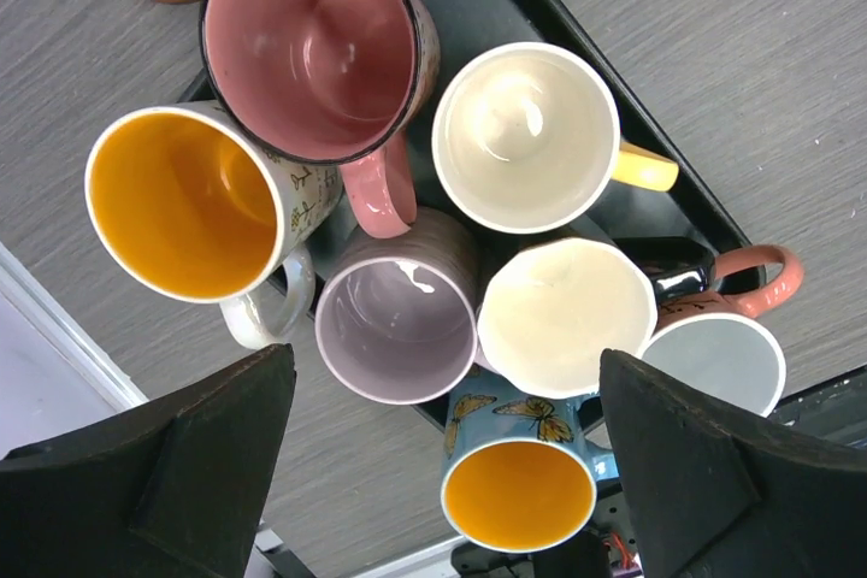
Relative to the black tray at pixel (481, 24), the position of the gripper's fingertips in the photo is lower.
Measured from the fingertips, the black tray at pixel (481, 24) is 229 millimeters away.
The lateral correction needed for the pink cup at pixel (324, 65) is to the left.
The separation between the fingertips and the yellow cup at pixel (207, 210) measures 196 millimeters.
